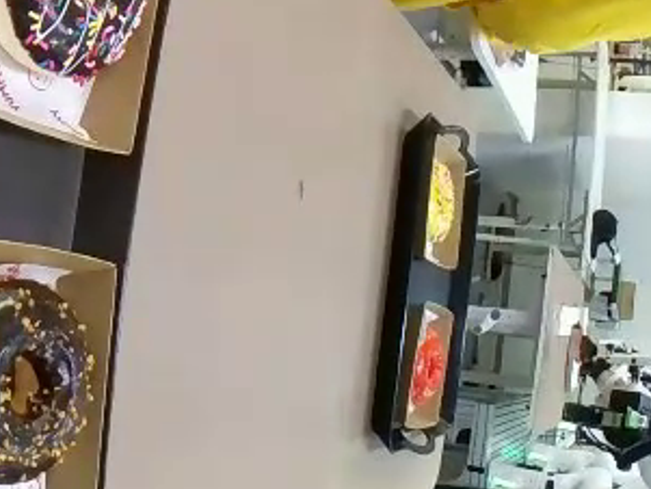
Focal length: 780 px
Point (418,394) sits 864 millimeters from the camera.
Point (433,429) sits 979 millimeters from the camera.
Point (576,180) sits 4181 millimeters from the camera.
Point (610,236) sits 3666 millimeters from the camera.
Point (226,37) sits 531 millimeters from the camera.
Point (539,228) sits 4395 millimeters from the camera.
